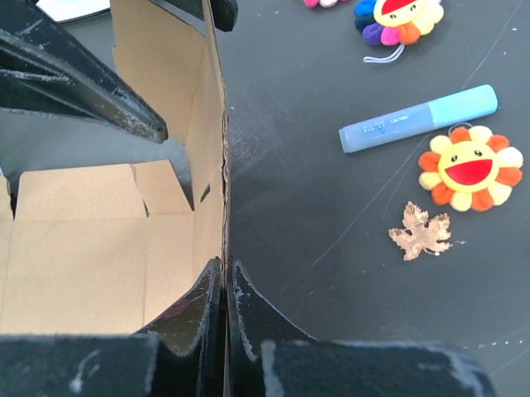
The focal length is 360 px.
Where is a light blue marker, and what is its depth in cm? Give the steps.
Location: (476, 102)
Edge pixels: (414, 106), (422, 133)
Apparent span = √((422 - 414)² + (133 - 106)²) = 28 px
Actual span ≈ 2.3 cm
Depth = focal length × actual span / apparent span = 360 × 2.3 / 28 = 29.6 cm
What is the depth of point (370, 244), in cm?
30.4
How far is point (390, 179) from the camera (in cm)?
30.5
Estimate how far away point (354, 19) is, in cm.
33.4
